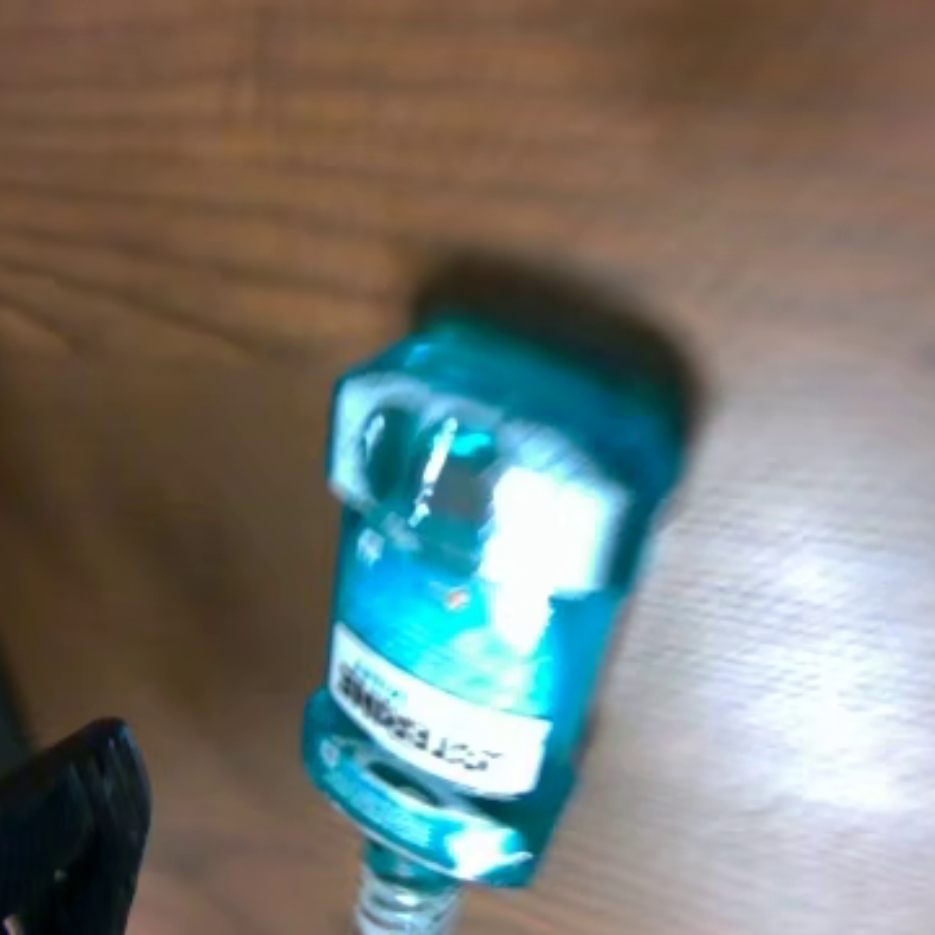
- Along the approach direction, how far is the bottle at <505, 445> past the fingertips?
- 8.2 centimetres
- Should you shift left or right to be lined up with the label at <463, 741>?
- left
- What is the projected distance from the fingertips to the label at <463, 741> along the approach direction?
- 8.0 centimetres
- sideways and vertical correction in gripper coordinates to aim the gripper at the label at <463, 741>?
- left: 2.0 centimetres and down: 6.9 centimetres
